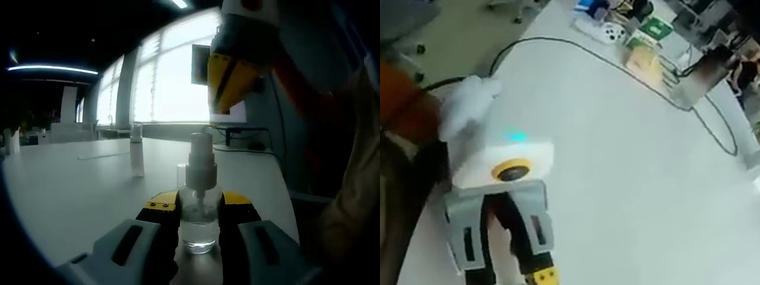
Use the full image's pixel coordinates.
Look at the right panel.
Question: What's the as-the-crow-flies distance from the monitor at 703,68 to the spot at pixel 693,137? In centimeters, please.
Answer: Best guess: 20.0 cm.

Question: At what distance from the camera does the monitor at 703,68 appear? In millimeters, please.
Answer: The monitor at 703,68 sits about 606 mm away.

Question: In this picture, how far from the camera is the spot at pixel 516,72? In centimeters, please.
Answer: 42.3 cm.

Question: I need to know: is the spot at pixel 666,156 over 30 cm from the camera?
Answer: yes

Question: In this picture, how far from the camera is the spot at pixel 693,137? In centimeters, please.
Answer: Somewhere near 61.8 cm.

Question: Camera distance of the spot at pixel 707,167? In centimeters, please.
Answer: The spot at pixel 707,167 sits about 56.7 cm away.

